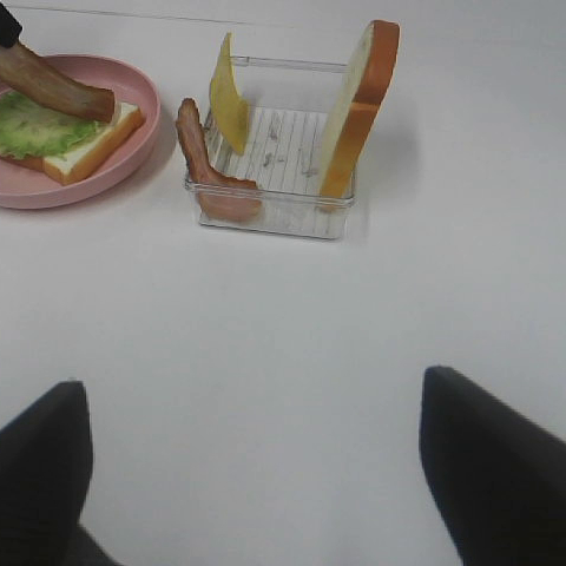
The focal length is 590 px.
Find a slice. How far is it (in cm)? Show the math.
Pixel: (370, 65)
Edge pixels: (322, 195), (387, 23)
Span in the image = √((387 - 322)² + (195 - 23)²) = 184 px
Real span ≈ 13.2 cm
Depth = focal length × real span / span in the image = 590 × 13.2 / 184 = 42.3 cm
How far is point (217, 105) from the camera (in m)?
0.517
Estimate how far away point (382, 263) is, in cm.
46.1
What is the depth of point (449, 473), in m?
0.107
